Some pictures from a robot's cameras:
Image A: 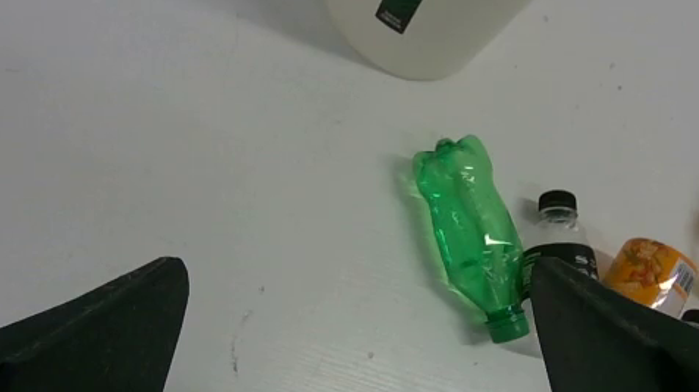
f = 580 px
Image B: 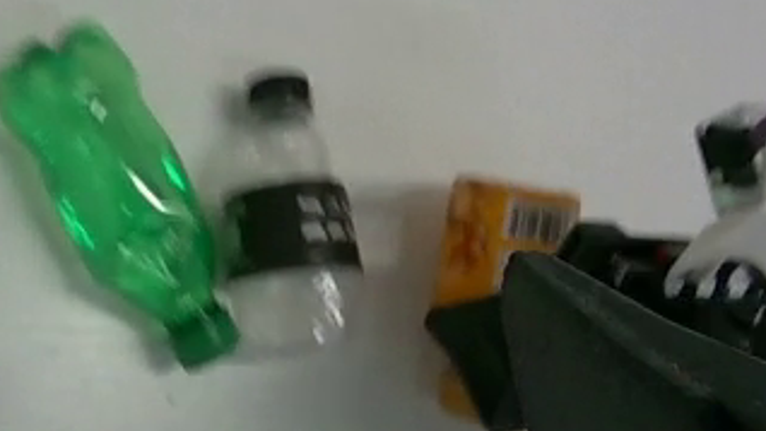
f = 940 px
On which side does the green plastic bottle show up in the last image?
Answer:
left
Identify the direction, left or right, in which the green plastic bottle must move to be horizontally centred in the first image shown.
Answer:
left
